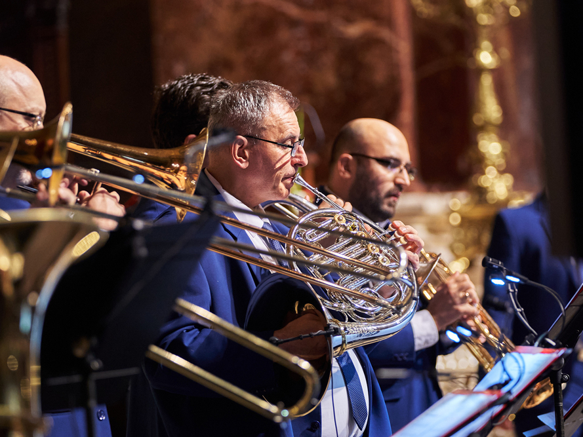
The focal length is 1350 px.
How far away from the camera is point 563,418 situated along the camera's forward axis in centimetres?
445

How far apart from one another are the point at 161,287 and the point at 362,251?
2.62 m

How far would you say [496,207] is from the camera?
38.2 feet

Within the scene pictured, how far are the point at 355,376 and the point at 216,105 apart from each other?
1395 millimetres

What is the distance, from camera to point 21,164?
3262 mm

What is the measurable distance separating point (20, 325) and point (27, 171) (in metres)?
0.92

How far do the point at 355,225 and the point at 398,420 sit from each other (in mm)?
1163

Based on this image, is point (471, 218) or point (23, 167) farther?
point (471, 218)

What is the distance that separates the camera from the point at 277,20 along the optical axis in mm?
10976

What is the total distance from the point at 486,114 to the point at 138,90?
11.1ft

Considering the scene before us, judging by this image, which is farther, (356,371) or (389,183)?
(389,183)

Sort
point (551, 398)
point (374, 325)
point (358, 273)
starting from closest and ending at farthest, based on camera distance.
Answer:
point (358, 273), point (374, 325), point (551, 398)

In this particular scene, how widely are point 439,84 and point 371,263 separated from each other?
25.5ft

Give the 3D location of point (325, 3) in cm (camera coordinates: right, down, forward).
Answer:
(28, -179, 1124)

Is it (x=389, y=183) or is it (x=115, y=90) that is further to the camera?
(x=115, y=90)

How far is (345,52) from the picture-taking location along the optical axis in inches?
448

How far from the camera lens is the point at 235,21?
1066cm

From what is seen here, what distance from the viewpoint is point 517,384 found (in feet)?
11.9

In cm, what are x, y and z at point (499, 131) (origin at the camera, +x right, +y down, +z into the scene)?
(202, -85, 1308)

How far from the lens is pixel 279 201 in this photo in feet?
17.8

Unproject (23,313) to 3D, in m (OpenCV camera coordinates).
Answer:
(-0.49, 0.17, 2.45)

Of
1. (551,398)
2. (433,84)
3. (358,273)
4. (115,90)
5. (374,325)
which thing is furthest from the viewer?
(433,84)

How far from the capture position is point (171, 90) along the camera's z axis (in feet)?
21.6
